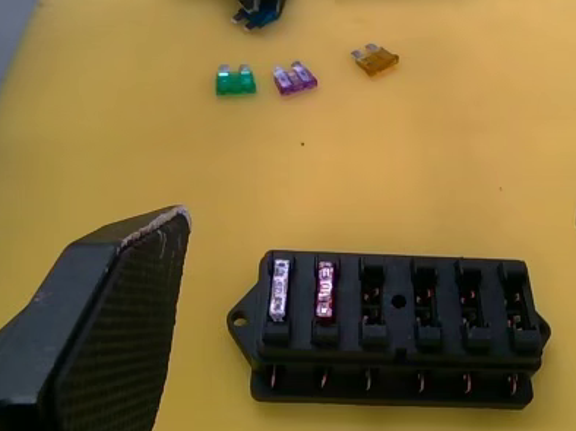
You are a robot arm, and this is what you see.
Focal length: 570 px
Q1. How far is the spot at pixel (144, 237) from where the picture was taken?
A) 13.3 cm
B) 8.6 cm
A1. B

Q2. How far away does the spot at pixel (288, 18) sit from the point where this was shot?
A) 17.9 cm
B) 32.0 cm
C) 102.5 cm
D) 57.3 cm
A2. B

Q3. Which one is more in the foreground, the spot at pixel (393, 257) or the spot at pixel (221, 84)?
A) the spot at pixel (393, 257)
B) the spot at pixel (221, 84)
A3. A

Q4. Is the spot at pixel (388, 233) out past 40 cm from the camera?
A) Yes
B) No
A4. B

Q5. Looking at this photo, is the spot at pixel (320, 235) or the spot at pixel (484, 271) farther from where the picture was taken?
A) the spot at pixel (484, 271)
B) the spot at pixel (320, 235)
A5. B

Q6. What is the direct line distance between the spot at pixel (221, 84) and the spot at pixel (288, 18)?
A) 6.6 cm
B) 4.0 cm
A6. A

